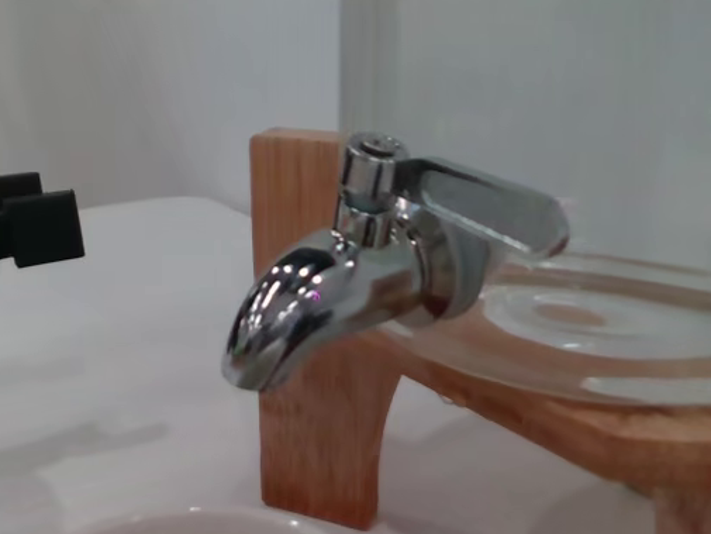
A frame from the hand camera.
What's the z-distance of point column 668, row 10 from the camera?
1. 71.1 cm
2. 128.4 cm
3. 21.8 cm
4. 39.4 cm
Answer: 3
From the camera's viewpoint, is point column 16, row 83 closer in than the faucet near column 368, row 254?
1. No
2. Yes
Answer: 1
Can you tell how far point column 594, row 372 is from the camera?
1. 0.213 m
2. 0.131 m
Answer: 1
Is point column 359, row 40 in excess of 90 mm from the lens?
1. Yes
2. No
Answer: 1
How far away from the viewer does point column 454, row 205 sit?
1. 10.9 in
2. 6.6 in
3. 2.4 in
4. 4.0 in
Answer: 2
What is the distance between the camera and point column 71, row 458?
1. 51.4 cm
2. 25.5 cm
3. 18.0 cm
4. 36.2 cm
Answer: 4
